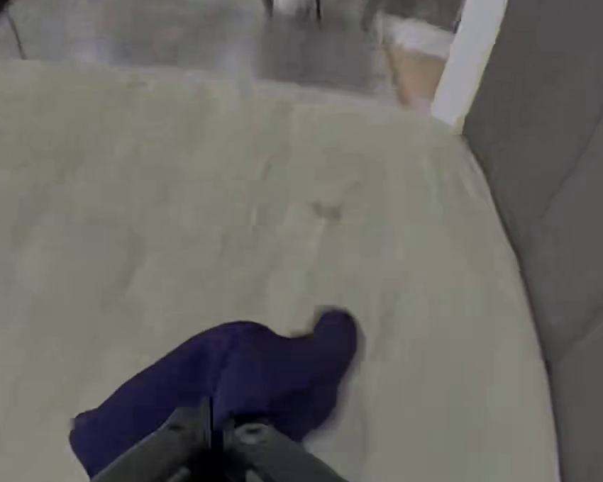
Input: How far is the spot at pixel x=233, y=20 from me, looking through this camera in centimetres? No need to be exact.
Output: 238 centimeters
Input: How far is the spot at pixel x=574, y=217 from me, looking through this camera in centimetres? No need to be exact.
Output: 39 centimeters
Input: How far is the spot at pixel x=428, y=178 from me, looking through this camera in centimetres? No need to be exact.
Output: 58 centimeters
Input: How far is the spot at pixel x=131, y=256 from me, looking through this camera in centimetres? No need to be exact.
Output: 39 centimeters
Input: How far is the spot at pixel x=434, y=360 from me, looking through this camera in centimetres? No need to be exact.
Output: 39 centimeters
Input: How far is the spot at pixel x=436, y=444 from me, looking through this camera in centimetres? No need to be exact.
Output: 33 centimeters
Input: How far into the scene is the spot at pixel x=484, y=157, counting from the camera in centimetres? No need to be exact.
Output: 62 centimeters
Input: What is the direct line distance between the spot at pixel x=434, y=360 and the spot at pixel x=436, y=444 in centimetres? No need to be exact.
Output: 9 centimeters
